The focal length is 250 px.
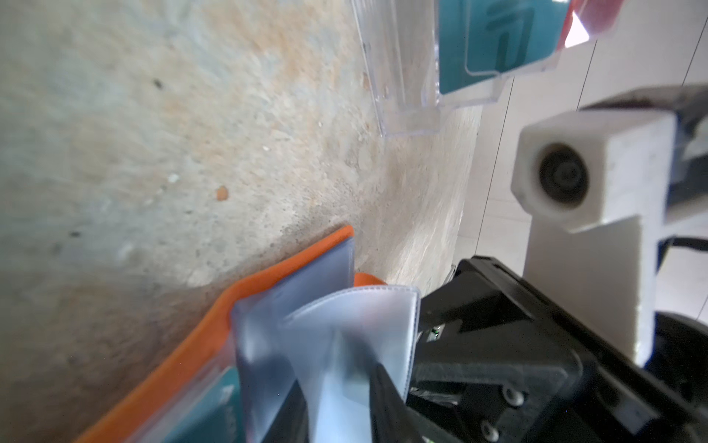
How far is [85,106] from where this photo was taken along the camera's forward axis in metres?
0.04

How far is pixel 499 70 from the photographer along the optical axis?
12.4 centimetres

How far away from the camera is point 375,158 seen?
0.14 m

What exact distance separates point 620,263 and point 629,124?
0.154 ft

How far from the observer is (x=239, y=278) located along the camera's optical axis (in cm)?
7.6

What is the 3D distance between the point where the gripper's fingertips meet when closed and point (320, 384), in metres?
0.01

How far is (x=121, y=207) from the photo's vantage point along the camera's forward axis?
0.160 feet

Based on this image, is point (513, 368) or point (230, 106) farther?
point (513, 368)

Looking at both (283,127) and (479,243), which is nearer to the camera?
(283,127)

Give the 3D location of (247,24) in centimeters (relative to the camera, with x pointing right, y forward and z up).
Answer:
(-2.4, 6.3, 5.0)

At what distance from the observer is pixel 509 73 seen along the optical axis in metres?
0.12

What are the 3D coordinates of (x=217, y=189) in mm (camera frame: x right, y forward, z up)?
(-33, 65, 11)

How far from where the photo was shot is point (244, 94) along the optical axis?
0.216 ft

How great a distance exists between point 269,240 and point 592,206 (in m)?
0.10

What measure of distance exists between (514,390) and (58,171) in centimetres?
13.9

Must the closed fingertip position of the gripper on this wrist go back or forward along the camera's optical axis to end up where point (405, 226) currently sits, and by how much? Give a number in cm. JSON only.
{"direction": "forward", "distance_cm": 12.2}

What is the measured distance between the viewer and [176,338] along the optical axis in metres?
0.06

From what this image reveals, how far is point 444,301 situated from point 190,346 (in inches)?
4.04

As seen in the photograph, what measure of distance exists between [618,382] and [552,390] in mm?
22

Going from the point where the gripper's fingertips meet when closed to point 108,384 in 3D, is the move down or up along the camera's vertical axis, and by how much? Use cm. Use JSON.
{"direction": "up", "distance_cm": 2.2}

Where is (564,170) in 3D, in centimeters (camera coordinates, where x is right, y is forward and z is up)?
(7.6, 8.4, 2.1)

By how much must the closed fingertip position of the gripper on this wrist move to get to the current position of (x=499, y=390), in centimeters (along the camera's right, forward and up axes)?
(6.4, 0.4, -0.6)

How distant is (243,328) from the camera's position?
7.7cm

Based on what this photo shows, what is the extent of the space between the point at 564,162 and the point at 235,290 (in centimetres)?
11.4

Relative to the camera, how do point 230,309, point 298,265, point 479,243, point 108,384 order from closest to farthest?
point 108,384 → point 230,309 → point 298,265 → point 479,243

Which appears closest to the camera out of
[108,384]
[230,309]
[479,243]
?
[108,384]
